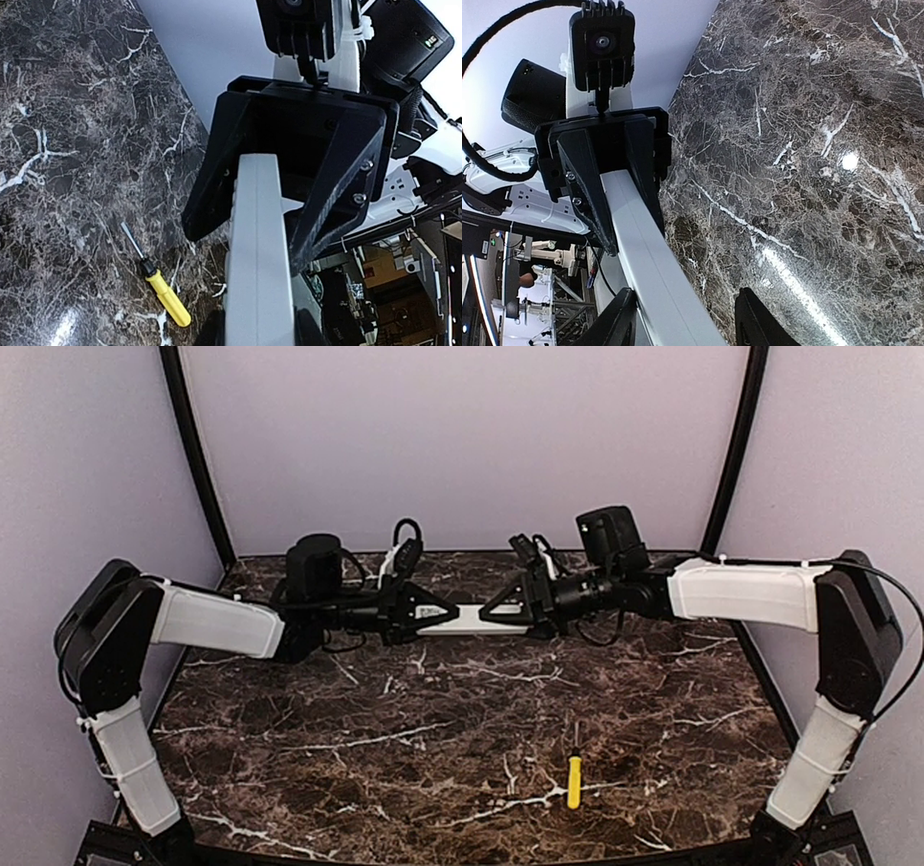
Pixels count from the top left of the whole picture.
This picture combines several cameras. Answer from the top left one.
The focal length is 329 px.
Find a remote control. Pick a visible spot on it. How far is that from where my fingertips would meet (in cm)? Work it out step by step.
Where the fingertips would meet: pixel (261, 323), depth ≈ 9.2 cm
Remote control: pixel (259, 264), depth ≈ 10.0 cm
Forward = object depth - fingertip depth = 10.0 - 9.2 = 0.8 cm
Right of the fingertips ≈ 0.0 cm
Down from the fingertips ≈ -1.8 cm
Straight-line distance = √(forward² + right² + down²) = √(0.8² + 0.0² + (-1.8)²) = 2.0 cm
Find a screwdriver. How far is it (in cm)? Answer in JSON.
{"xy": [161, 286], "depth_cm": 33.4}
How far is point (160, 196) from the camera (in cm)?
42.9
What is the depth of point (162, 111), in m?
0.522
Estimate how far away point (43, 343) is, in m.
0.185
